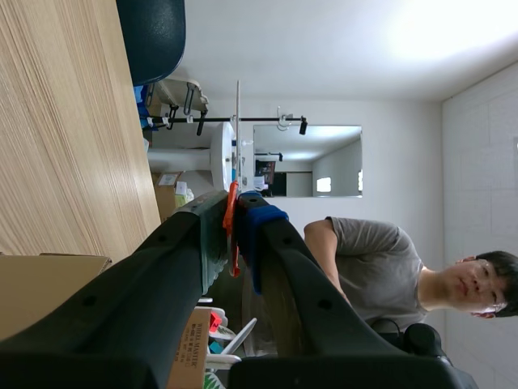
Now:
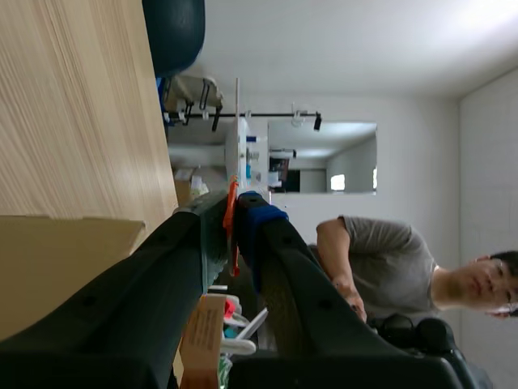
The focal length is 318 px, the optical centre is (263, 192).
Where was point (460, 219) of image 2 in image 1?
[444, 220]
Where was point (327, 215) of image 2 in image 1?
[313, 217]
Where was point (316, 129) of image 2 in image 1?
[302, 133]
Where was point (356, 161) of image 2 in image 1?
[342, 164]
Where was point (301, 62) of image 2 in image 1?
[286, 66]
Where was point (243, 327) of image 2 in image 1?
[229, 341]
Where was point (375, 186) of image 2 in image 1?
[360, 189]
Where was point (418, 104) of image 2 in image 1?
[402, 108]
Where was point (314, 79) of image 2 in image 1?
[299, 82]
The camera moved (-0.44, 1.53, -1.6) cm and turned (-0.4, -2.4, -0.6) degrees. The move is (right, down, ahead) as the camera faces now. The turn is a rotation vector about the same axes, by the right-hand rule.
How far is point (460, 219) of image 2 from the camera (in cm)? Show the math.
Match in image 1: (444, 220)
Lens distortion: small
Corrected for the turn = (444, 220) rotated by (0.4, 2.4, 0.6) degrees = (462, 220)
Disparity in x = 462 - 460 = 2 px, too small to triangulate
Depth ≈ 247.1 cm
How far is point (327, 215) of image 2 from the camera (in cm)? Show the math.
Match in image 1: (313, 217)
Lens distortion: small
Corrected for the turn = (313, 217) rotated by (0.4, 2.4, 0.6) degrees = (326, 216)
Disparity in x = 326 - 327 = -1 px, too small to triangulate
Depth ≈ 256.4 cm
